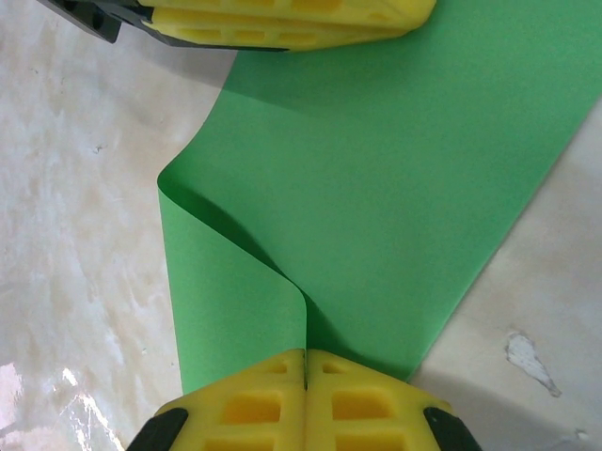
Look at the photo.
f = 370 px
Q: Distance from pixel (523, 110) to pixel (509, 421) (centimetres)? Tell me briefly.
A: Looks like 6.3 centimeters.
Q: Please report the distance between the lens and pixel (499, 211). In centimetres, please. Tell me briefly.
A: Approximately 7.6 centimeters.
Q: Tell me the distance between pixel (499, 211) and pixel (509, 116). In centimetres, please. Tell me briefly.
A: Estimated: 2.0 centimeters.
